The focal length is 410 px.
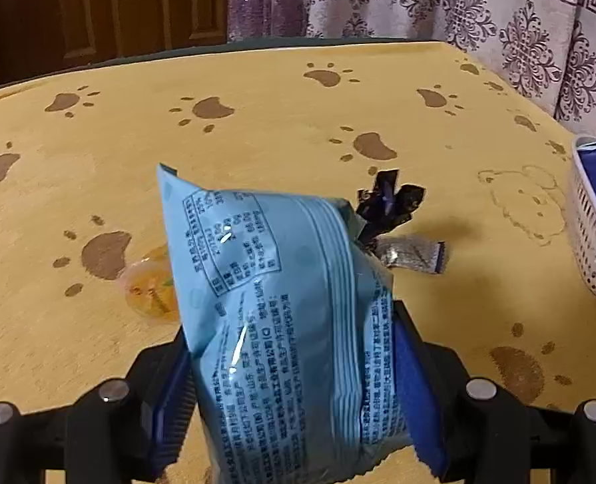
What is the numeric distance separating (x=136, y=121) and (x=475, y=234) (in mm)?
330

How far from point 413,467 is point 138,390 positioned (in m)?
0.17

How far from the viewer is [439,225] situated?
1.027ft

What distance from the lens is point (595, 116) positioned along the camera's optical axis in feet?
1.29

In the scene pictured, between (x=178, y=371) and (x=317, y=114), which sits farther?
(x=317, y=114)

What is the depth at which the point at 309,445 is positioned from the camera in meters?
0.10

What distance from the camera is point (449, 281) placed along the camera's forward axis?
27.8 cm

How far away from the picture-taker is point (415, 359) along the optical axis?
9.0cm

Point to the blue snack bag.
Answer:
(288, 325)

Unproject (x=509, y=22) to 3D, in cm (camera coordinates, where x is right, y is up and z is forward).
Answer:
(31.0, 31.0, 47.3)

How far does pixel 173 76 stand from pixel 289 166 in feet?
0.69

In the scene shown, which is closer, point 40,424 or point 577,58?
point 40,424

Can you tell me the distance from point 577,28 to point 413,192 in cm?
40.4

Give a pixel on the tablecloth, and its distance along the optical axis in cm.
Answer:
(34, 246), 26.1 cm

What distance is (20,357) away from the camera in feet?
0.67

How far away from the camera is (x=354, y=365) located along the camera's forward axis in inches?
3.96

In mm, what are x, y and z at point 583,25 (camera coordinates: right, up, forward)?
(354, 257, 361)

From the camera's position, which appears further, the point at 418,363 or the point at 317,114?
the point at 317,114

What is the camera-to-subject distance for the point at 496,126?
427 millimetres
